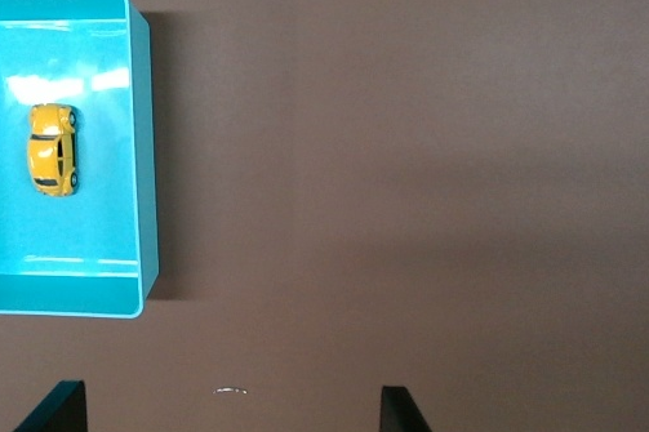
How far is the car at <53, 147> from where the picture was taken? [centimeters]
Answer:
54.9cm
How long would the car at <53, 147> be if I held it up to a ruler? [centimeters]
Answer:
10.1cm
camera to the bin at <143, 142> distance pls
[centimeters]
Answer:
52.6cm
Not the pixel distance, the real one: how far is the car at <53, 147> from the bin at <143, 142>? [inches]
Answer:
4.3in
